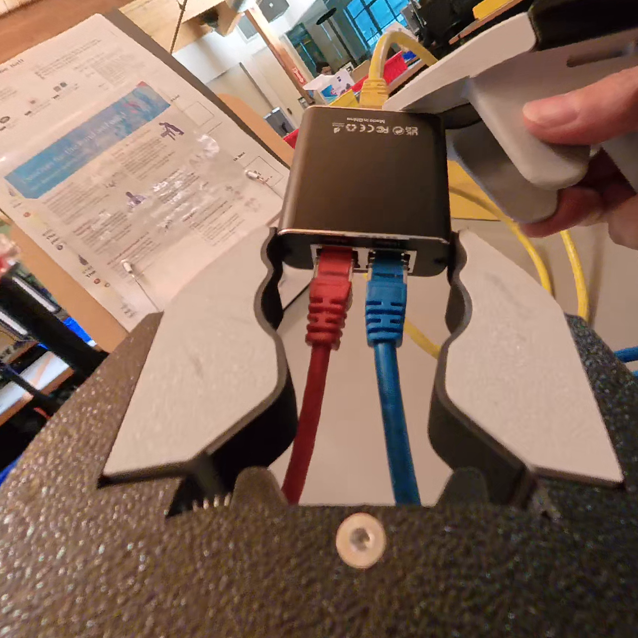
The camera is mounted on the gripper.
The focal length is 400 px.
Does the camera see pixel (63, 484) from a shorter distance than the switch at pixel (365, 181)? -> Yep
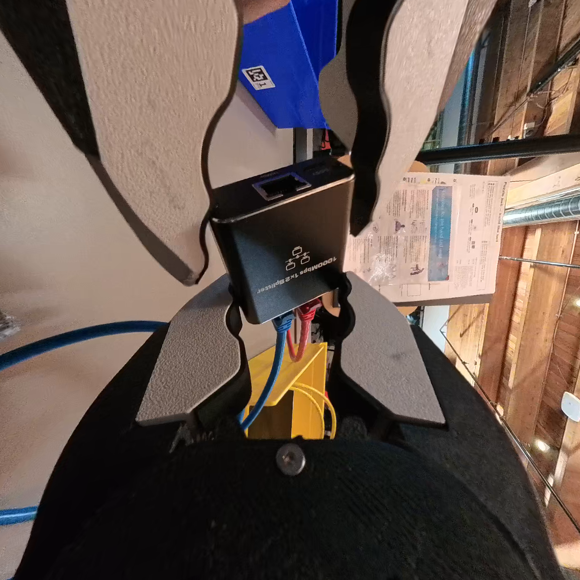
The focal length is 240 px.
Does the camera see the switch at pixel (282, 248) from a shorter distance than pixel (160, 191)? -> Nope
